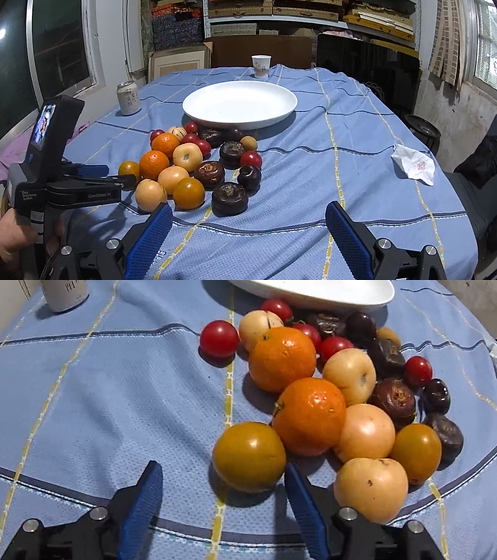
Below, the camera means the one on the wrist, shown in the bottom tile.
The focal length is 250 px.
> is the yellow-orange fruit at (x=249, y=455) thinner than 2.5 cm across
No.
